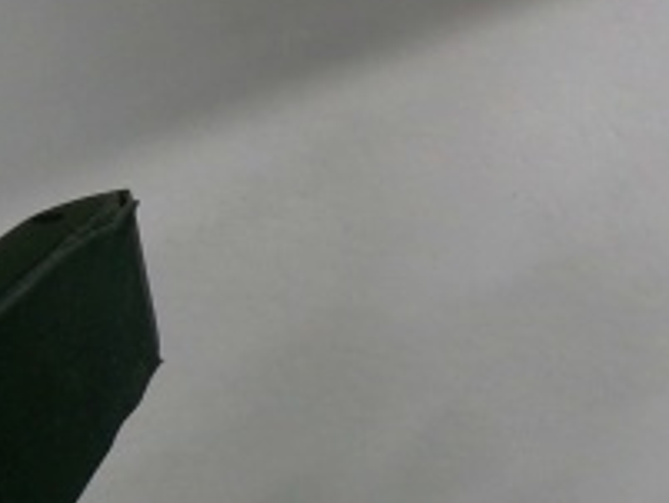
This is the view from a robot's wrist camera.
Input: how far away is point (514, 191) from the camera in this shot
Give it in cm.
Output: approx. 18.3 cm
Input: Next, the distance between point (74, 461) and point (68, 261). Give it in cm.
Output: approx. 2.2 cm
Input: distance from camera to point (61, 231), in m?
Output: approx. 0.085 m
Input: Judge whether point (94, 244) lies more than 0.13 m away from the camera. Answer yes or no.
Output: no
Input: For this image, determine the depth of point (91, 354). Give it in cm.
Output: approx. 8.5 cm
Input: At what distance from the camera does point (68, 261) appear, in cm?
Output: approx. 8.0 cm
